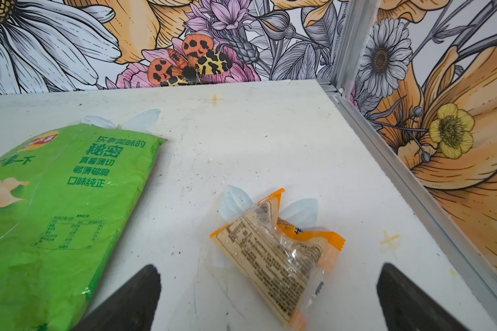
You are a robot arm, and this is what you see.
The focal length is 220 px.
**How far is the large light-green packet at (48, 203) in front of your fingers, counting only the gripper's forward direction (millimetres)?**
101 millimetres

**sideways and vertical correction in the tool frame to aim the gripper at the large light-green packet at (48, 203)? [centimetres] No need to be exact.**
20 centimetres left; 4 centimetres down

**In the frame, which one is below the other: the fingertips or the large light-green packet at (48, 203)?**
the fingertips

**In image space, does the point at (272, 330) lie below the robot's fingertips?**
yes

